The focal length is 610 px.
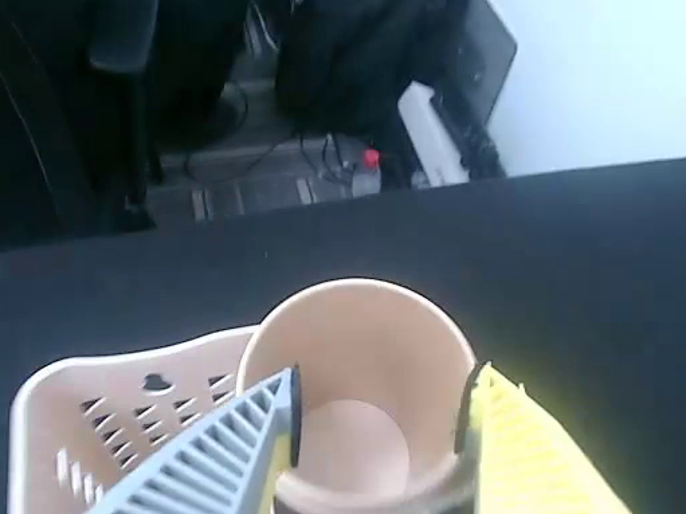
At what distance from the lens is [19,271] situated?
0.421m

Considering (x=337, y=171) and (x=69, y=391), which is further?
(x=337, y=171)

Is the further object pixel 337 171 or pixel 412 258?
pixel 337 171

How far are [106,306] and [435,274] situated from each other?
225 mm

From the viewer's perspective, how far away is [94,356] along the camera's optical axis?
38.9 cm

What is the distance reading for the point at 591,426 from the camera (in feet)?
1.237

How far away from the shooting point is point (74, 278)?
0.420m

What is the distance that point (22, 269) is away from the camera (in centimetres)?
42.2

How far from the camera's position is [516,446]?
99 mm

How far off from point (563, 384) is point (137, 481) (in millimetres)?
351

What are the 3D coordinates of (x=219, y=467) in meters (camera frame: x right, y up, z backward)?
(-0.019, -0.033, -0.094)

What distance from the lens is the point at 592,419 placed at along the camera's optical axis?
37.9cm

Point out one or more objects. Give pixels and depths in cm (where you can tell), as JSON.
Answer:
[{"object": "top paper cup", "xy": [360, 361]}, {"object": "basket", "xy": [81, 414], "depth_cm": 24.4}]

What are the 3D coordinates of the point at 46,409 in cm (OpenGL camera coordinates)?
(-10.9, -5.6, -22.7)

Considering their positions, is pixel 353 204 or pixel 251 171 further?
pixel 251 171

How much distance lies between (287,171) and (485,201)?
85.7 centimetres

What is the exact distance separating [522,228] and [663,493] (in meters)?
0.200

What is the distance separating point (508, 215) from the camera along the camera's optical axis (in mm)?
469
